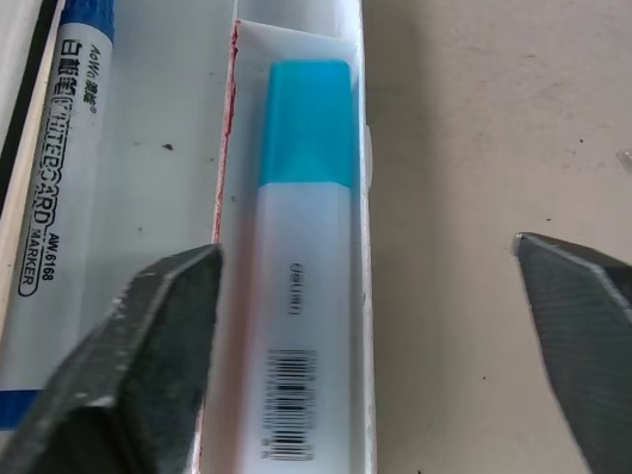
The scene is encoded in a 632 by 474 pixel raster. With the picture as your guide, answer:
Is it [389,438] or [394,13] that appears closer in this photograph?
[389,438]

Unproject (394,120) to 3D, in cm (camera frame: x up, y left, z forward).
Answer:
(3.6, -2.4, 14.6)

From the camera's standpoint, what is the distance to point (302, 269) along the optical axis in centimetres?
10.7

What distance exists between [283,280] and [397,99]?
0.251 ft

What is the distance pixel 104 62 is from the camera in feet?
0.40

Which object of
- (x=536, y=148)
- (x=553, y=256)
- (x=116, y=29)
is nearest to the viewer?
(x=553, y=256)

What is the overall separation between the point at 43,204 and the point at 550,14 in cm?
19.0

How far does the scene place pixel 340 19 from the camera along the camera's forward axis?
0.15 meters

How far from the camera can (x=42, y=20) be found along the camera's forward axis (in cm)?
11.4

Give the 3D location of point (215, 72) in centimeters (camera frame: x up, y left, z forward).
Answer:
(4.9, 3.0, 13.9)

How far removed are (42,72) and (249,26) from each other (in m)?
0.06

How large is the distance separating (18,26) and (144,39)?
0.03 m

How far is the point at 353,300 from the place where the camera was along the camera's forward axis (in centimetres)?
11.3

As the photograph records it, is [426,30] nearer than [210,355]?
No

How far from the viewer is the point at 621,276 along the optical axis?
70 millimetres

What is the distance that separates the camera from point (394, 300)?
124 millimetres

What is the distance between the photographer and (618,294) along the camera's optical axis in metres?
0.07

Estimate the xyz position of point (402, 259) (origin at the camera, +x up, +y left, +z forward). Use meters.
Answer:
(-0.006, -0.024, 0.129)

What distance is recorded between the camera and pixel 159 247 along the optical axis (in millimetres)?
117

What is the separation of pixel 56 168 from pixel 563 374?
0.372ft

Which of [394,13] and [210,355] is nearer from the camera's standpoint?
[210,355]

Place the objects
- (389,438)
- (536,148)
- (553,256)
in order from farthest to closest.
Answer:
(536,148)
(389,438)
(553,256)

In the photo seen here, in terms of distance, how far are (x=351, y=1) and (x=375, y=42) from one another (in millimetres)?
15
